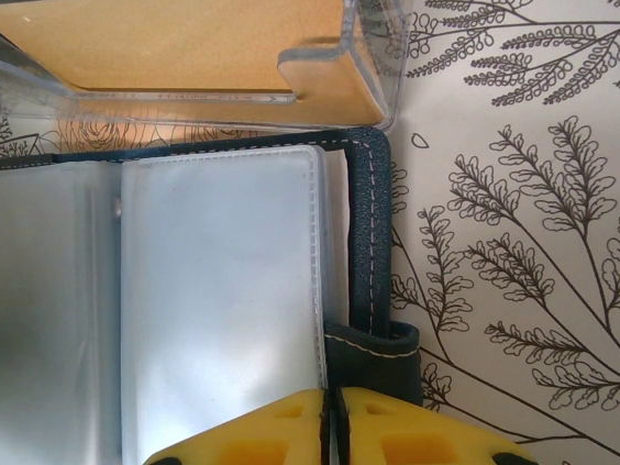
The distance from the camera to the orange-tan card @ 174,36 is 82 millimetres.
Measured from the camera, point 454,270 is 87 millimetres away.
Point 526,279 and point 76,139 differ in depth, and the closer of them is point 526,279.
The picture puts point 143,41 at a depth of 86 millimetres.
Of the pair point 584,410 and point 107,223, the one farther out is point 107,223.
